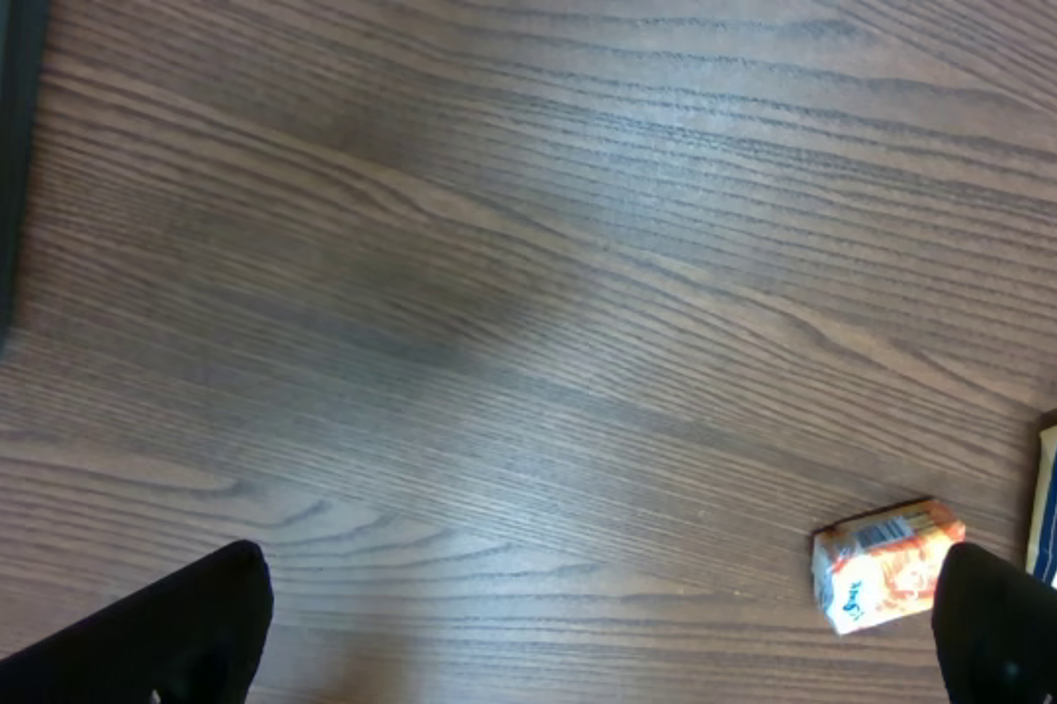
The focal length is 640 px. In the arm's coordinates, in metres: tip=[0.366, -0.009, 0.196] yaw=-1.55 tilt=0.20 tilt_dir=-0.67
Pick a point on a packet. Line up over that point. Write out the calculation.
Packet: at (877, 556)
Where the gripper would land: (531, 294)
Error right in the picture ~ 0.173 m
Error up in the picture ~ -0.132 m
Picture right, in the arm's axes = (cos(yaw), sin(yaw)) = (cos(-1.55), sin(-1.55)) = (0.021, -1.000)
Picture up, in the arm's axes = (-sin(yaw), cos(yaw)) = (1.000, 0.021)
Move = error right * picture right + error up * picture up = 0.173 * (0.021, -1.000) + (-0.132) * (1.000, 0.021) = (-0.128, -0.176) m
Goal = tip + move = (0.366, -0.009) + (-0.128, -0.176) = (0.238, -0.185) m
Length of the move = sqrt((-0.128)**2 + (-0.176)**2) = 0.218 m
Lined up already (within 0.02 m)? 0.218 >= 0.02, so no
